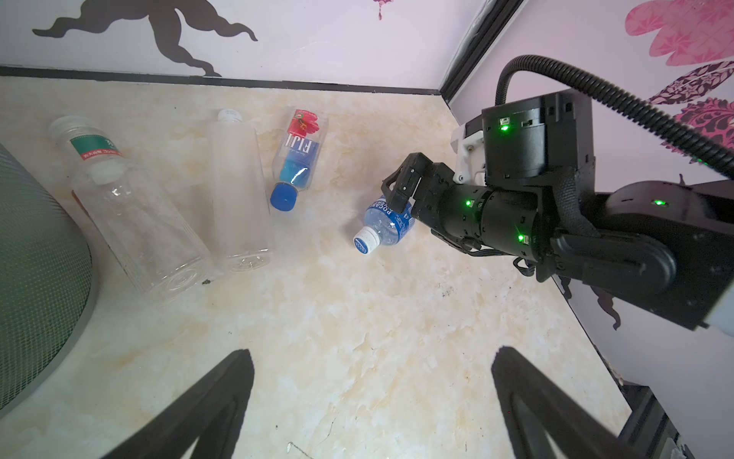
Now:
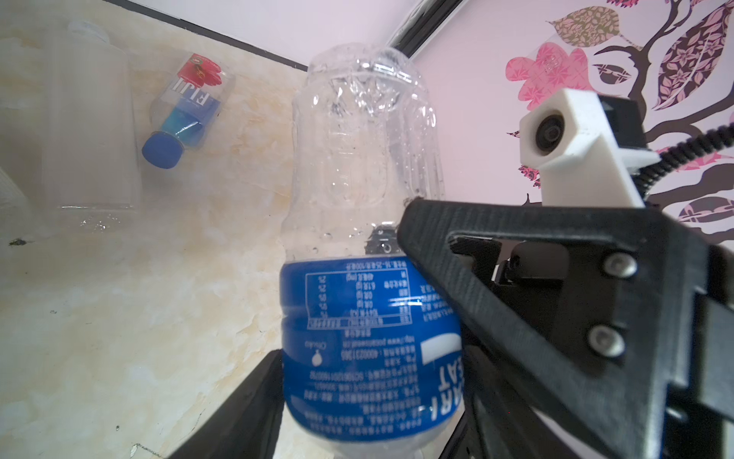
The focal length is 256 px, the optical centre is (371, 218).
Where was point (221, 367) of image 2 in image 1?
[344, 381]
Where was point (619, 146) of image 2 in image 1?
out of view
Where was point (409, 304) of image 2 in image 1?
moved
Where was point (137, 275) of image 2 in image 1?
[276, 302]
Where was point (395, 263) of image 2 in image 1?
moved
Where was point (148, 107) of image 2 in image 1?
[269, 162]
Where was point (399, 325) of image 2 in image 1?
moved
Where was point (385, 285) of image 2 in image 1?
moved
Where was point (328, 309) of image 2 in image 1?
moved
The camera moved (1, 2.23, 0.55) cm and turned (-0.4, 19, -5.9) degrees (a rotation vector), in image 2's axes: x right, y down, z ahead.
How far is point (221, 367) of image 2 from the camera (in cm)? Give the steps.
Match in image 1: (344, 381)
Lens distortion: small, but non-square pixels can throw off triangulation
Depth by eye ≈ 26.1 cm
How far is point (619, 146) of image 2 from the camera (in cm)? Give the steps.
Match in image 1: out of view, so can't triangulate
Depth by eye ≈ 11.8 cm
